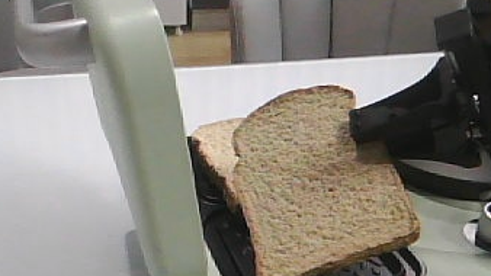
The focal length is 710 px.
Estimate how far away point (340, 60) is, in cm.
100.6
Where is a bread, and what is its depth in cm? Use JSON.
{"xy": [326, 205], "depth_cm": 45.2}
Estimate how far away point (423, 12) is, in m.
1.424
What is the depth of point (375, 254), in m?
0.441
